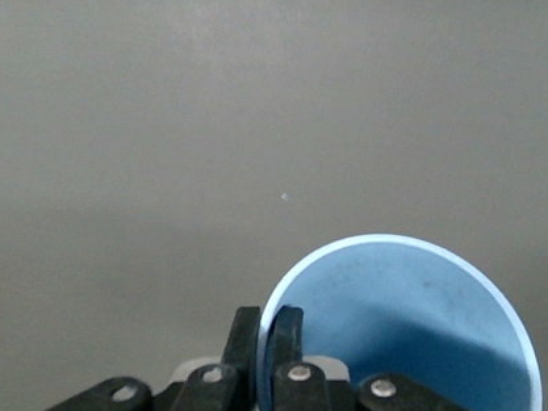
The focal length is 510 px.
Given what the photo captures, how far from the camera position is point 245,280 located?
0.552 metres

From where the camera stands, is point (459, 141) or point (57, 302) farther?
point (57, 302)

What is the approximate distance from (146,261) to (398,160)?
0.302 meters

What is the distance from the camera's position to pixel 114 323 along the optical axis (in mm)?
615

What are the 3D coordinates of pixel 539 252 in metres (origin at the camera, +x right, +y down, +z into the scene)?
(0.243, 0.043, 0.456)

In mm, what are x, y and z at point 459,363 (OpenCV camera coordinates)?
(63, 53, 172)

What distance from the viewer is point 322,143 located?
49.9cm

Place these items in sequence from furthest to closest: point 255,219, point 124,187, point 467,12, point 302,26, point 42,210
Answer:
1. point 42,210
2. point 124,187
3. point 255,219
4. point 302,26
5. point 467,12

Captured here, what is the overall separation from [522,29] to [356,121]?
0.550ft

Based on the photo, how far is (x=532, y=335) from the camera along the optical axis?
472mm

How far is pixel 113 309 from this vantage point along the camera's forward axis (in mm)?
611

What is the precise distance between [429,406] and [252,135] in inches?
17.00

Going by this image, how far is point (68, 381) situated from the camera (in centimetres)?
65.1

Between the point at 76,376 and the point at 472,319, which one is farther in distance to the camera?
the point at 76,376

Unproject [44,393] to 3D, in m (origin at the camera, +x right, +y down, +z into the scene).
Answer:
(-0.286, 0.233, 0.667)

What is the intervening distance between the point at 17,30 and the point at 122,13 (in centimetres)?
13.8

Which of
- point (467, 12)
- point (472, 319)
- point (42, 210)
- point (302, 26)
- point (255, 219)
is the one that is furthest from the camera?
point (42, 210)

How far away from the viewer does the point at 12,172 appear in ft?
2.037

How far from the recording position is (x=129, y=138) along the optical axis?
564mm

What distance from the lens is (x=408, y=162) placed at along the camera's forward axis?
0.477m

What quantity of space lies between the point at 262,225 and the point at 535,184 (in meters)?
0.266

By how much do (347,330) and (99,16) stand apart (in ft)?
1.586
